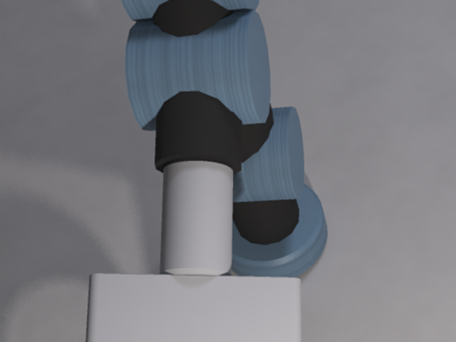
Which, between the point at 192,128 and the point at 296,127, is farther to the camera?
the point at 296,127

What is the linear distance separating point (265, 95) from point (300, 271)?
24.1 centimetres

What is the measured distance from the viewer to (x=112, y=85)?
1088 mm

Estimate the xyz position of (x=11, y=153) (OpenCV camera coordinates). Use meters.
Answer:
(-0.239, -0.019, 1.055)

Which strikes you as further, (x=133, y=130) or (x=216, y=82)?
(x=133, y=130)

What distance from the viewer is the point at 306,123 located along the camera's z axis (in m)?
0.986

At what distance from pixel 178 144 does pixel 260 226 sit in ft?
0.749

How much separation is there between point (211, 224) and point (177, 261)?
33mm

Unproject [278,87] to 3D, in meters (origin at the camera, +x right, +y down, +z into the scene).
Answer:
(0.055, -0.089, 1.027)

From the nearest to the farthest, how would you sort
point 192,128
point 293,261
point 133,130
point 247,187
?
point 192,128
point 247,187
point 293,261
point 133,130

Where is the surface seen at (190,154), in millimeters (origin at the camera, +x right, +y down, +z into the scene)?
(-24, -11, 625)

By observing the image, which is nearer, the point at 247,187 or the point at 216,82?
the point at 216,82

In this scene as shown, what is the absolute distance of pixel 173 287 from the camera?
2.007 feet

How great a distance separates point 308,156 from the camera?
37.74 inches

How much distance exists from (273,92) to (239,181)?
0.871 feet

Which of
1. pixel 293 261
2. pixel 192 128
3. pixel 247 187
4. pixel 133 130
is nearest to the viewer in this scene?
pixel 192 128

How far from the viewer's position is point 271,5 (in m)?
1.113

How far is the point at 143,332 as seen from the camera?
60.3 cm

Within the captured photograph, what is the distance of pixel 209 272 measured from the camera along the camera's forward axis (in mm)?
612

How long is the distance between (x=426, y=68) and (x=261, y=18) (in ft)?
0.688

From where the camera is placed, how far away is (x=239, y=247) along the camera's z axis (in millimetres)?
864

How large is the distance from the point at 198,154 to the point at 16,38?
623 millimetres

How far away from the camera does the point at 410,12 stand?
3.459 feet
